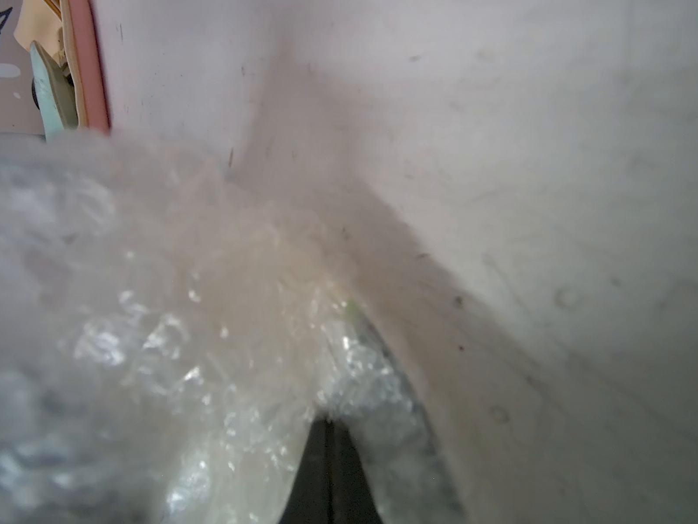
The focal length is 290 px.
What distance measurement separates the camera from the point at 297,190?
3.77 inches

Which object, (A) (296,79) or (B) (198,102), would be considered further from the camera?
(B) (198,102)

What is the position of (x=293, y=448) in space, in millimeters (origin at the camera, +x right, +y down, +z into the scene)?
(-17, 52, 87)

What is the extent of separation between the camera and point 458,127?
0.061 meters

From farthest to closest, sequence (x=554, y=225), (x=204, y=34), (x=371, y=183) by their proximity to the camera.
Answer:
(x=204, y=34) > (x=371, y=183) > (x=554, y=225)

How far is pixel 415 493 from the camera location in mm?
80

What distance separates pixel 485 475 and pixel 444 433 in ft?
0.038

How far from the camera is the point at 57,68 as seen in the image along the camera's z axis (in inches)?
9.37

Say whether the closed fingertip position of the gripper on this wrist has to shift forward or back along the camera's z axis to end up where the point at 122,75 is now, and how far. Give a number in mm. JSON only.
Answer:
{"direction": "forward", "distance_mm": 100}

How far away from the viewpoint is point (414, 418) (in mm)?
81

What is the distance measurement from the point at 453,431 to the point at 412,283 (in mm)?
37

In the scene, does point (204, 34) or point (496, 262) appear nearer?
point (496, 262)

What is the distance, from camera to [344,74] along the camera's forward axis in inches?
2.99

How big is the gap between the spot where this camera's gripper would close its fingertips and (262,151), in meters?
0.091

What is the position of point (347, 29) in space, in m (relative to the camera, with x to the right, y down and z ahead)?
(-0.001, -0.054, 0.073)

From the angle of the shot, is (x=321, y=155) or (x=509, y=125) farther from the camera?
(x=321, y=155)

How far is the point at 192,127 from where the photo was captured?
0.445ft

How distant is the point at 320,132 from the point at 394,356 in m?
0.064

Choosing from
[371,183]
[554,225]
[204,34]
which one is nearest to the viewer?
[554,225]

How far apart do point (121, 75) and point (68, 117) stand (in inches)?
3.12

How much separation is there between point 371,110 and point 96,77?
0.289m

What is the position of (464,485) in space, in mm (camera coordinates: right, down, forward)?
(30, 54, 79)

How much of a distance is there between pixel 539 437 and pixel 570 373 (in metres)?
0.016

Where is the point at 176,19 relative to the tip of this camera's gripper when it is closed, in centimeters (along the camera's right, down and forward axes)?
(-7.5, -15.6, 3.6)

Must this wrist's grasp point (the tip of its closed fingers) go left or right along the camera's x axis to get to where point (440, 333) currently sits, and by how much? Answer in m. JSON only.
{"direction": "right", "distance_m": 0.028}

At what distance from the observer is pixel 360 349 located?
85 millimetres

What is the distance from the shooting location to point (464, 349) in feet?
0.234
